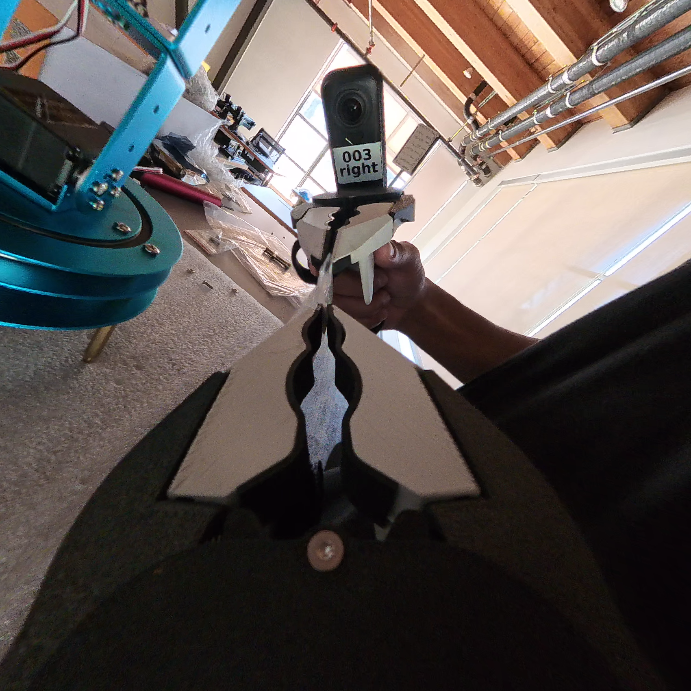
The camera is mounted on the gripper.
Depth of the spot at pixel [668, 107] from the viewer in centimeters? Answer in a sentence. It's roughly 267.0 cm from the lens.
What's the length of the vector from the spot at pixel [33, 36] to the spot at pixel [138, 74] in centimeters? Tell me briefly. Roughly 26.4 cm.
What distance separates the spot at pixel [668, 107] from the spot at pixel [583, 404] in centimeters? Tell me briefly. Somewhere around 390.3 cm.
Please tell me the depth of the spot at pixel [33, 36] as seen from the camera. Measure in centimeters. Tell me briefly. 16.1 cm or so.
